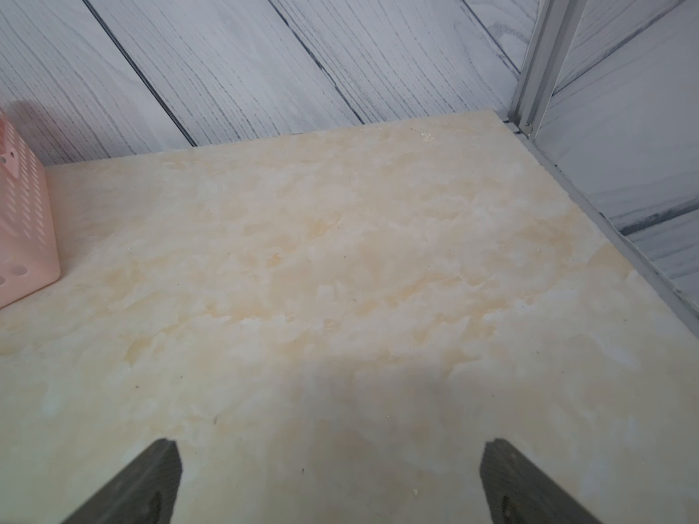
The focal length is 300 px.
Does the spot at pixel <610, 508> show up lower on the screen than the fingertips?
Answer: yes
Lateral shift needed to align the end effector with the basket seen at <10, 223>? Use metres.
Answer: left by 0.244 metres
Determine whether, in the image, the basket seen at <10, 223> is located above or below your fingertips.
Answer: above
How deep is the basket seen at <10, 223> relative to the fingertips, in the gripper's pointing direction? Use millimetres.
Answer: 145 millimetres
